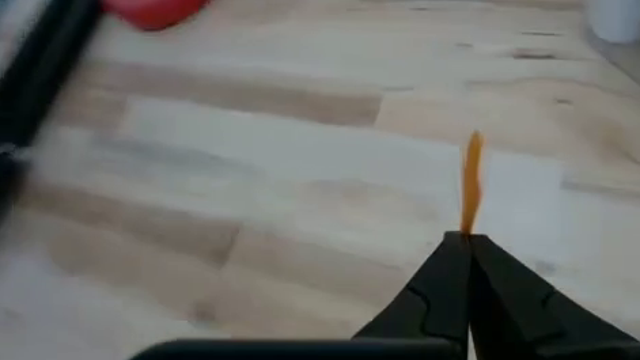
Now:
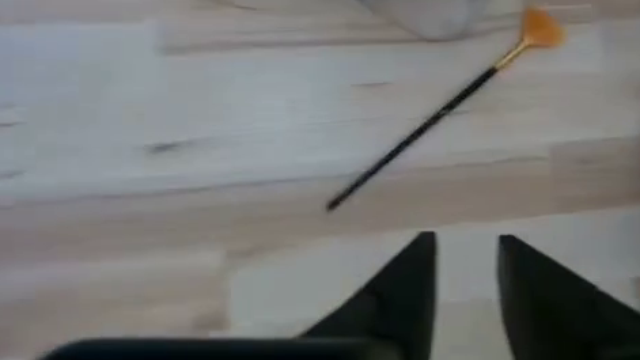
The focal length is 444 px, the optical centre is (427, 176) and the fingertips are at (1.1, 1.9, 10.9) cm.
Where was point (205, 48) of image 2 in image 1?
[600, 194]
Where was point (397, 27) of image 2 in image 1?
out of view
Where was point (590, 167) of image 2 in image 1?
out of view
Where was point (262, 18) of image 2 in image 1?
out of view
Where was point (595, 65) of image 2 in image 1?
out of view
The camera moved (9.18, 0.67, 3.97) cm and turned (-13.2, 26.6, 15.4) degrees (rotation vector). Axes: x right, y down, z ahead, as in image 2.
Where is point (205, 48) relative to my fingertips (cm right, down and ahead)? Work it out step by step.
Same point in image 1: (600, 194)
Lens distortion: small
Corrected for the turn = (600, 194) rotated by (13.2, -26.6, -15.4) degrees = (374, 74)
Parallax in x = 374 - 205 = 169 px
Pixels from centre = 374 - 427 = -53 px
Depth = (focal length * move right - pixels from centre * move ahead) / parallax = (444 * 9.18 - (-53) * 3.97) / 169 = (4075.92 - (-210.41)) / 169 = 4286.33 / 169 = 25.4 cm
Right of the camera = (x - centre x) * depth / focal length = (205 - 427) * 25.4 / 444 = -12.7 cm
Down from the camera = (y - centre y) * depth / focal length = (48 - 176) * 25.4 / 444 = -7.3 cm
Offset = (right, down, depth) - fingertips = (-12.7, -7.3, 25.4) - (1.1, 1.9, 10.9) = (-13.8, -9.2, 14.5) cm
Between the fingers? no
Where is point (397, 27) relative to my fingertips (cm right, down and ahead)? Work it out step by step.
Same point in image 1: out of view, so can't triangulate
Estimated depth ~ 26.8 cm
Right of the camera = (x - centre x) * depth / focal length = (397 - 427) * 26.8 / 444 = -1.8 cm
Down from the camera = (y - centre y) * depth / focal length = (27 - 176) * 26.8 / 444 = -9.0 cm
Offset = (right, down, depth) - fingertips = (-1.8, -9.0, 26.8) - (1.1, 1.9, 10.9) = (-2.9, -10.9, 15.9) cm
Between the fingers? no
